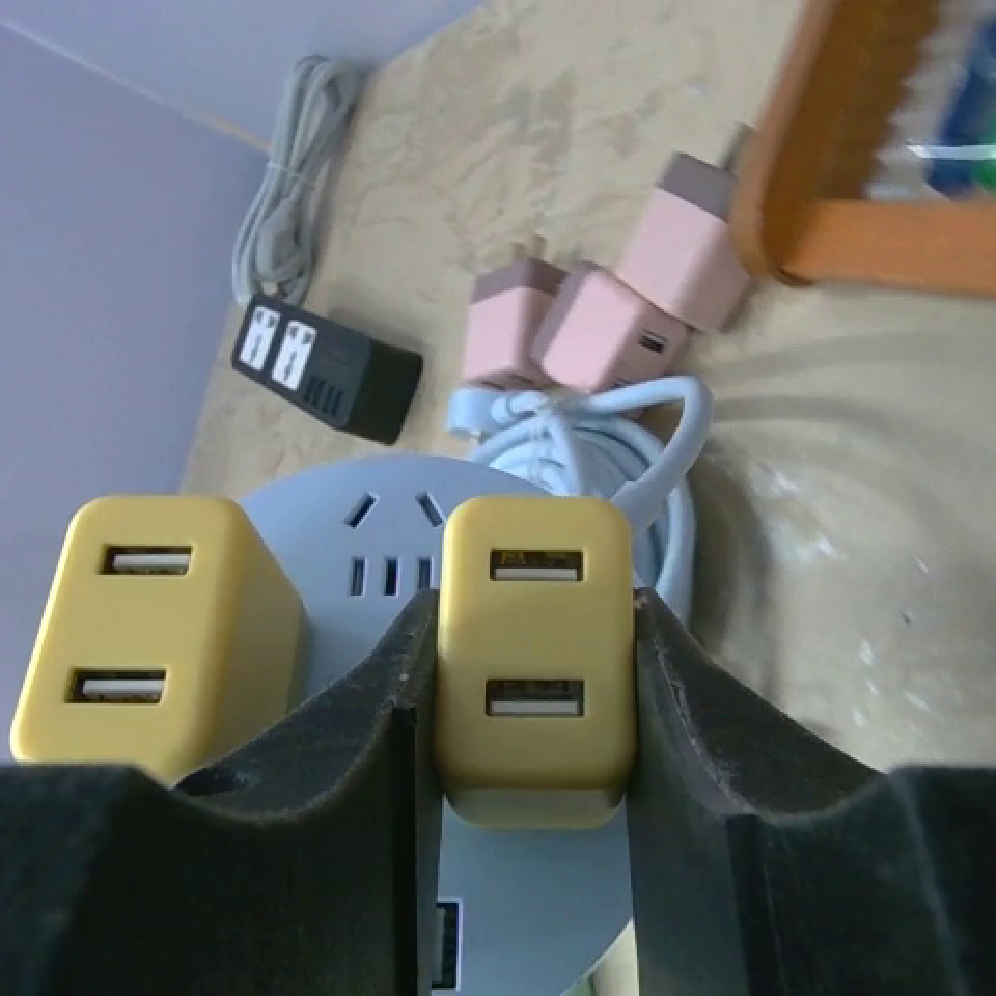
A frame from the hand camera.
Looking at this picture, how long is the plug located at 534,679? 4.3 centimetres
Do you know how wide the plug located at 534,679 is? 2.4 centimetres
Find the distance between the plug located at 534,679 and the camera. 11.2 centimetres
